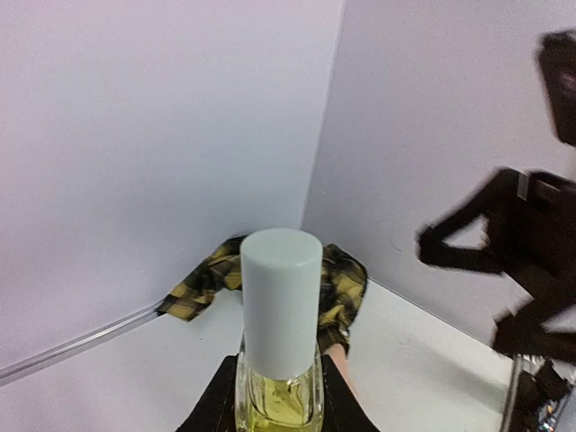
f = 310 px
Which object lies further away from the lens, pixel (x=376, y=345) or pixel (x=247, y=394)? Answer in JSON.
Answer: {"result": "pixel (x=376, y=345)"}
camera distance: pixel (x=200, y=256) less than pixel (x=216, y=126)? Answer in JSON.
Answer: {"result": false}
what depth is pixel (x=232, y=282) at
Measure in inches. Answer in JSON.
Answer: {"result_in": 27.1}
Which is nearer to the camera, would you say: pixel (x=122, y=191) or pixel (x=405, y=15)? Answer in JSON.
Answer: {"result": "pixel (x=122, y=191)"}
